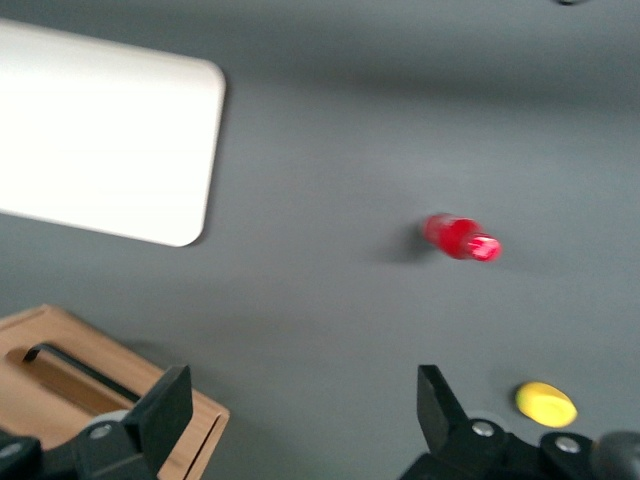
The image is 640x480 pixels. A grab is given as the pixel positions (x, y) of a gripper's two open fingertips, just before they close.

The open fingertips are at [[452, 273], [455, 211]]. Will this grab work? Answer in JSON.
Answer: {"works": false, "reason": "slips"}

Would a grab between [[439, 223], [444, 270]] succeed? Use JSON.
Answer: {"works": false, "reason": "misses"}

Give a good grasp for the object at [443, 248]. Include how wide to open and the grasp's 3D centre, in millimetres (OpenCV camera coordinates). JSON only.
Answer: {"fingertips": [[461, 266], [478, 220]], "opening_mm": 53, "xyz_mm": [160, 3, 422]}

